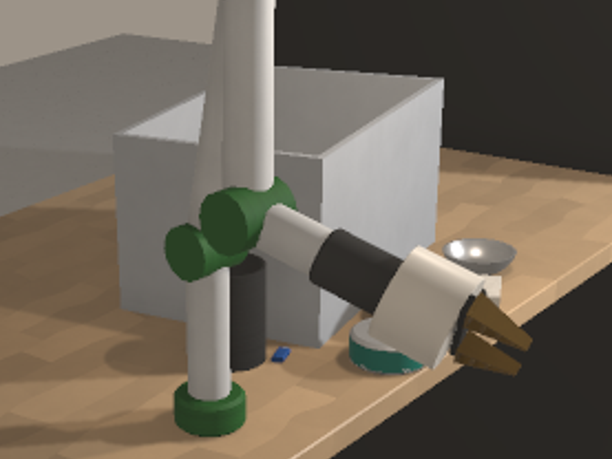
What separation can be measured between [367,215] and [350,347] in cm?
18.5

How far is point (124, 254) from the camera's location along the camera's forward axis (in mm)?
1511

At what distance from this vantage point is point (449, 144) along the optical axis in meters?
2.175

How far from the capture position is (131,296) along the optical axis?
1.526m

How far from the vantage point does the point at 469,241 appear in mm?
1696

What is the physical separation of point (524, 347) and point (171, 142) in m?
0.586

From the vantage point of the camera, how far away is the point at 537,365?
7.204 feet

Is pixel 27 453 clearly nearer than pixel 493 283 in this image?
Yes

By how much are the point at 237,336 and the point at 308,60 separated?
1.009 meters

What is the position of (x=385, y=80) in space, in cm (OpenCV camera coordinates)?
(9.9, -19.2, 171.6)

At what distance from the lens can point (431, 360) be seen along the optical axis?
3.270 ft

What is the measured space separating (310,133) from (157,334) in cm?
43.7

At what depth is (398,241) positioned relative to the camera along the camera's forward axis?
1632 millimetres

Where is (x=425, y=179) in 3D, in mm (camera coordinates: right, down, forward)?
(149, -62, 1689)

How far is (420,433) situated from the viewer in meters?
2.372

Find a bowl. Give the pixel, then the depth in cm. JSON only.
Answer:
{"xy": [480, 254], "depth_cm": 169.2}
